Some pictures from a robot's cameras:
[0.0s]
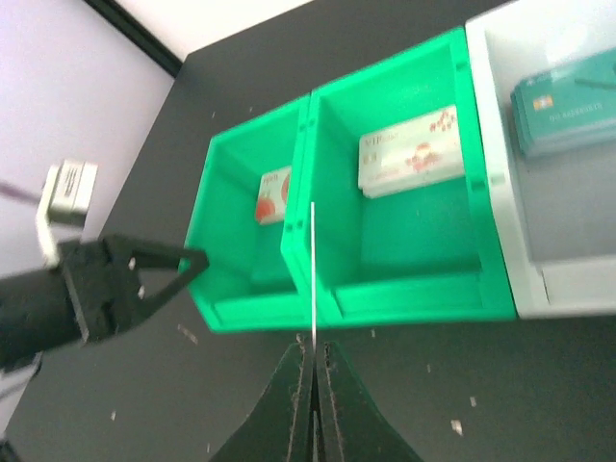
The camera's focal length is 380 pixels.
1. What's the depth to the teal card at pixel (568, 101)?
24.0 cm
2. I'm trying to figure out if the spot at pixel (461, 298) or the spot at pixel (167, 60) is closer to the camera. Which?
The spot at pixel (461, 298)
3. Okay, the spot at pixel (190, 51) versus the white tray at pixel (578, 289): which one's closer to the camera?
The white tray at pixel (578, 289)
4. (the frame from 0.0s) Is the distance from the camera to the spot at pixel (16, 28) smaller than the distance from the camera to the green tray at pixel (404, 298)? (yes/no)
No
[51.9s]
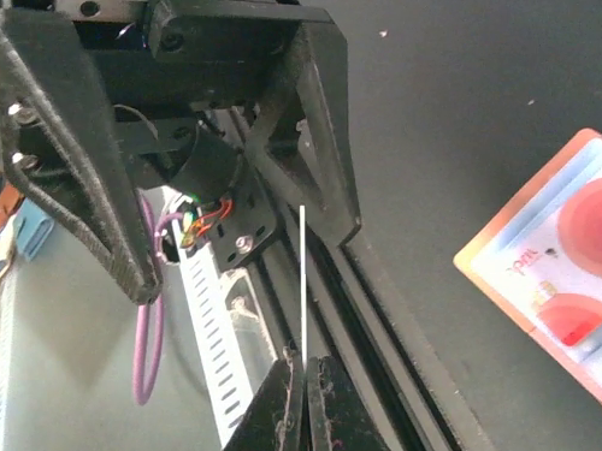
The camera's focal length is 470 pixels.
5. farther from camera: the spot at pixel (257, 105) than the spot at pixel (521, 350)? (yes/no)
No
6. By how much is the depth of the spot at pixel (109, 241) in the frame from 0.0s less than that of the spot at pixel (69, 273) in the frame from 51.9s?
35.4 cm
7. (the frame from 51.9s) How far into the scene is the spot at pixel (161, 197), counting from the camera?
52.8 cm
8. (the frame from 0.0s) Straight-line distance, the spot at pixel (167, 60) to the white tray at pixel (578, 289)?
78.9 cm
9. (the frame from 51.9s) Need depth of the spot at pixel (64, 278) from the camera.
61.1 cm
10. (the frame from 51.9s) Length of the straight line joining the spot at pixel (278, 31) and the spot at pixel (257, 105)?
4.2 cm
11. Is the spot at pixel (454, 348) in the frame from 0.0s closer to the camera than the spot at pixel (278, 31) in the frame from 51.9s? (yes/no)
No
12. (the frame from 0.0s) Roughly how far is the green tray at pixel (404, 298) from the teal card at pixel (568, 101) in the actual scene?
16.6 cm
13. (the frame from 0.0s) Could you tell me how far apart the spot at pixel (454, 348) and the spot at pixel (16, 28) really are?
74.8 cm
